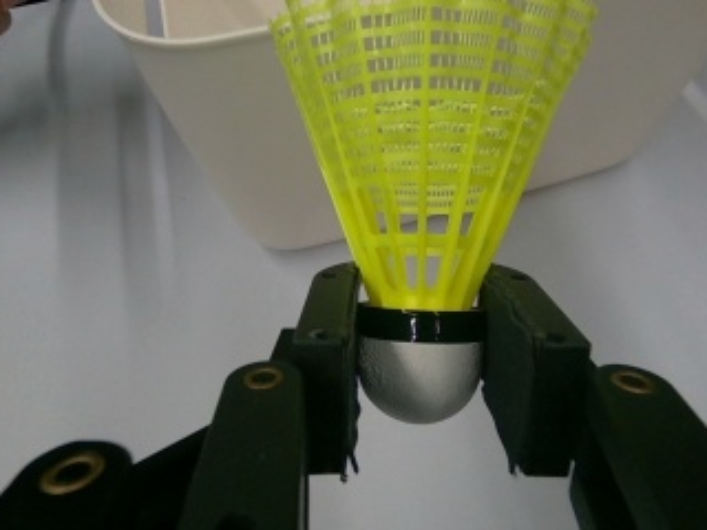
Question: Camera-wise, the spot at x=529, y=453 or the spot at x=471, y=449, which is closer?
Answer: The spot at x=529, y=453

Question: For this image, is the camera closer to the spot at x=222, y=67 or not, when compared with the spot at x=389, y=369?
Answer: No

Question: The spot at x=697, y=352: how much farther than the spot at x=301, y=160?
Answer: 3.6 cm

